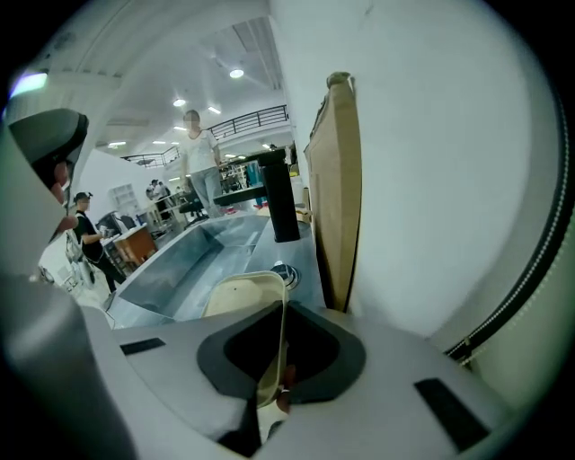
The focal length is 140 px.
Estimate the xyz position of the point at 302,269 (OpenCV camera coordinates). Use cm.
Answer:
(2.3, 6.2, 20.6)

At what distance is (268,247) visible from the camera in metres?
0.277

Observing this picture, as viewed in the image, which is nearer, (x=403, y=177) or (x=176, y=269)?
(x=403, y=177)

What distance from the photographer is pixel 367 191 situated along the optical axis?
0.087 metres

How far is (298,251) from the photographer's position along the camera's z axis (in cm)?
25.0

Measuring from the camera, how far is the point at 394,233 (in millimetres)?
61

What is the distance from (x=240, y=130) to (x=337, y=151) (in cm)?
667.6

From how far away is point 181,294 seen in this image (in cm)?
34.1

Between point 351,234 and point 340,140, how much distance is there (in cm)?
8.2

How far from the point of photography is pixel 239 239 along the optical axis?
1.811ft

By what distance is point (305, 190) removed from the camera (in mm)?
1024

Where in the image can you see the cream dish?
(238, 302)

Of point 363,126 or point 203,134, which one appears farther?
point 203,134

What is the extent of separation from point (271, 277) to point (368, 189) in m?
0.125

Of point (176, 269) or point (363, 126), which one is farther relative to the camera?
point (176, 269)

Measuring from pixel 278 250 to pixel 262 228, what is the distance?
265 millimetres

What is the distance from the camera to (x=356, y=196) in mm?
101

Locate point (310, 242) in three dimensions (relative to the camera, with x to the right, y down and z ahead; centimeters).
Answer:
(4.6, 2.4, 27.2)
